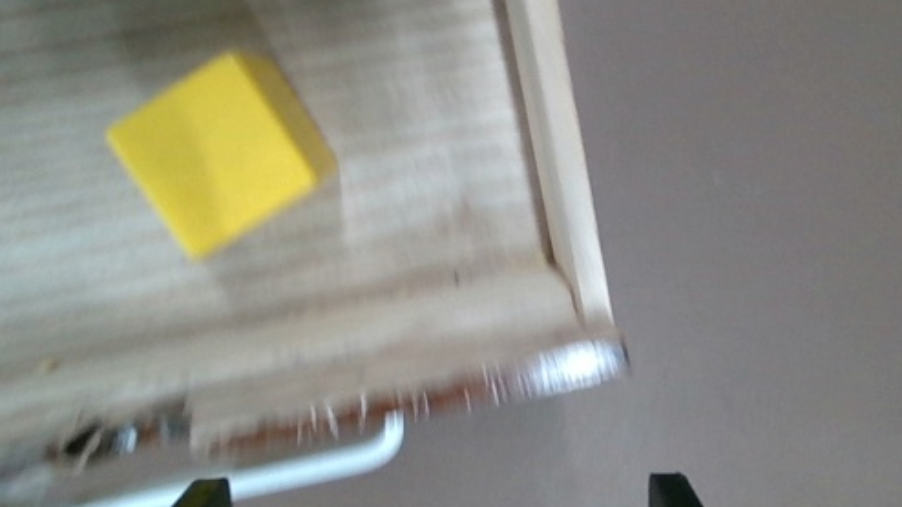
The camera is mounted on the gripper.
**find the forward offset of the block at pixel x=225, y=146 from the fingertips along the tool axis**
2.6 in

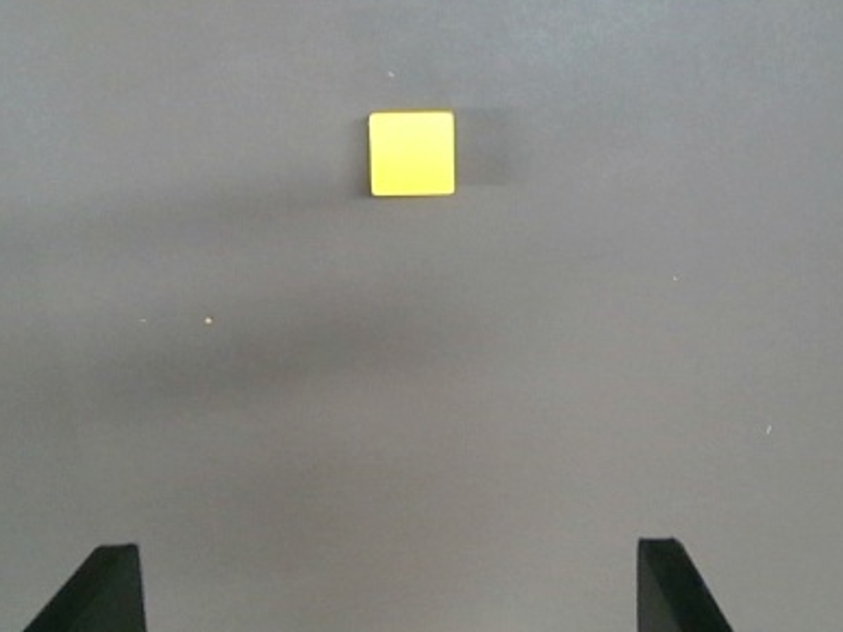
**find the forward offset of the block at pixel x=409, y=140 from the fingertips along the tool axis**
13.6 in

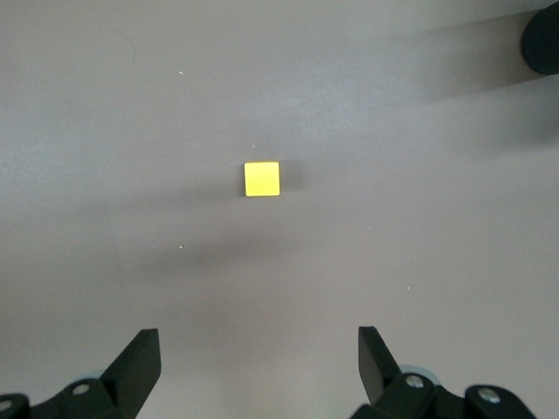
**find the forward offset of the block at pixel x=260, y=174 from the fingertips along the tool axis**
13.3 in

